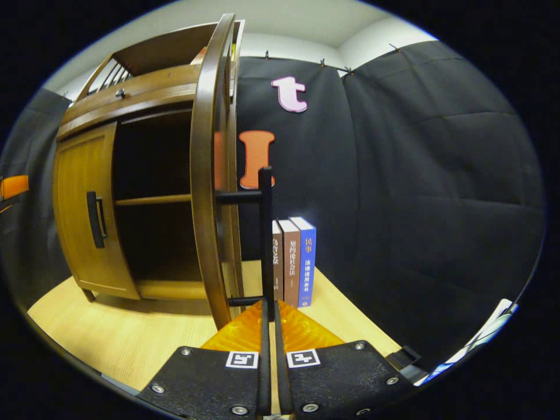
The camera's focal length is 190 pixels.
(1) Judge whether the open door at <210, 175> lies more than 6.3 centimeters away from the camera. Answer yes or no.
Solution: Yes
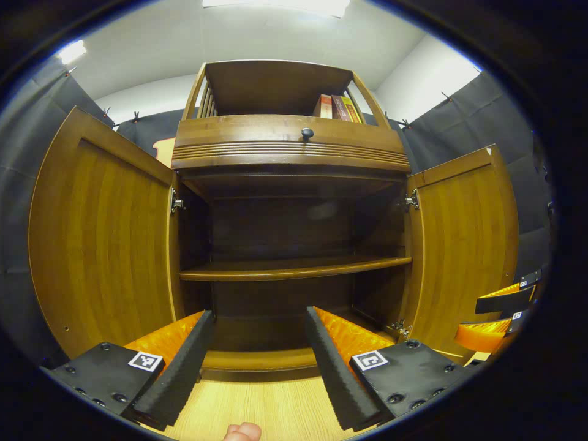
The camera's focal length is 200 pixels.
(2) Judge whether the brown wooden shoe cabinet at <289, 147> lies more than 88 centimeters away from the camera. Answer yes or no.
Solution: No
